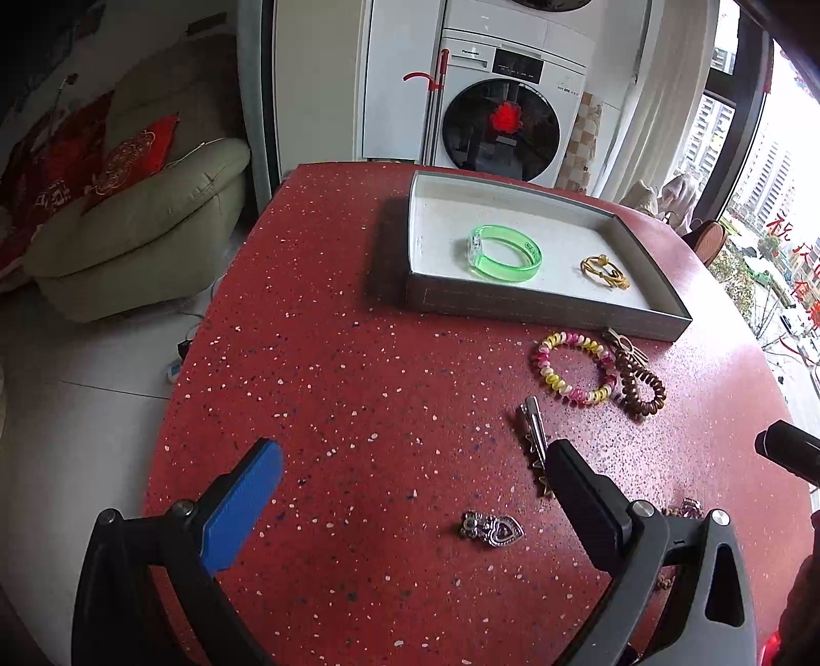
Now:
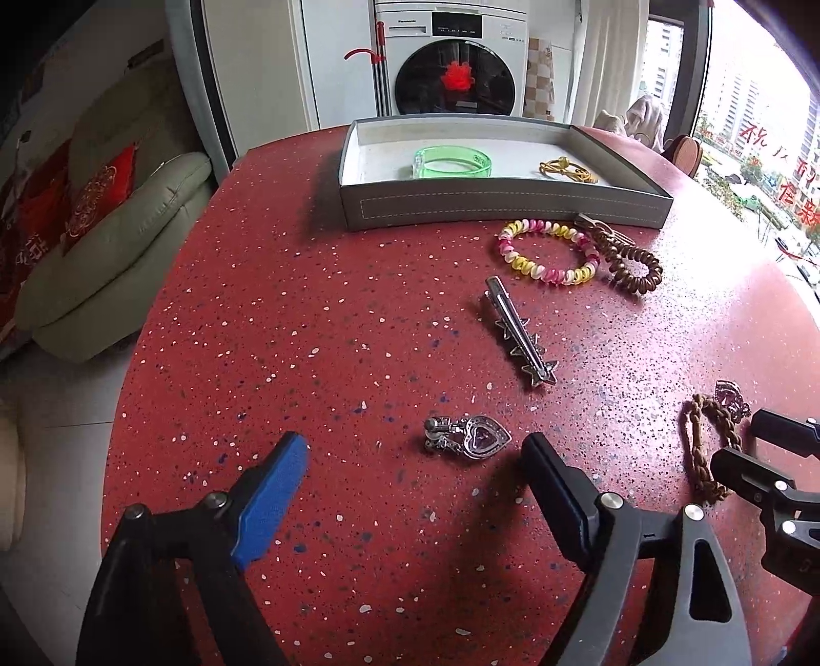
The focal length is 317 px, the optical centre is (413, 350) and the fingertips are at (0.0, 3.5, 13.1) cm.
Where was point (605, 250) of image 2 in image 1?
[622, 368]
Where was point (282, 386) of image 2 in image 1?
[342, 463]
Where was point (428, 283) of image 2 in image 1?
[475, 387]
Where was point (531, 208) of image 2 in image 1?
[569, 319]
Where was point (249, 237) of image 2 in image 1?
[303, 284]
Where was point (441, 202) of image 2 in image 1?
[494, 303]
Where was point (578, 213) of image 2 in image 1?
[607, 327]
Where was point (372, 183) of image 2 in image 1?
[439, 275]
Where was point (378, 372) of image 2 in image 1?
[428, 467]
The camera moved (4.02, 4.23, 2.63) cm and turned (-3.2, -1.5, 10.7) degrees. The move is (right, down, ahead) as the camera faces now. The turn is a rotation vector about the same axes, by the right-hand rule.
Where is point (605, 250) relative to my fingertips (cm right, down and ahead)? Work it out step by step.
Match in image 1: (622, 368)
Lens distortion: too large to triangulate
Depth by eye ≈ 17.3 cm
Right of the camera ≈ 12.6 cm
Down from the camera ≈ -6.6 cm
From the fingertips = (right, down, depth) - fingertips = (12.6, -6.6, 17.3) - (0.0, 3.5, 13.1) = (12.6, -10.1, 4.2) cm
Between the fingers? no
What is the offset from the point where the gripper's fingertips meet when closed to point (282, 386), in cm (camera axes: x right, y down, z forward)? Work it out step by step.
Match in image 1: (342, 463)
Lens distortion: small
With the camera's turn undone = (342, 463) rotated by (3.2, 1.5, -10.7) degrees = (372, 453)
Parallax in x = 372 - 282 = 90 px
Pixels from centre = 372 - 413 = -41 px
Depth = (focal length * move right - pixels from centre * move ahead) / parallax = (317 * 4.02 - (-41) * 2.63) / 90 = (1274.34 - (-107.83)) / 90 = 1382.17 / 90 = 15.4 cm
Right of the camera ≈ -6.8 cm
Down from the camera ≈ 1.9 cm
From the fingertips = (right, down, depth) - fingertips = (-6.8, 1.9, 15.4) - (0.0, 3.5, 13.1) = (-6.8, -1.6, 2.3) cm
Between the fingers? no
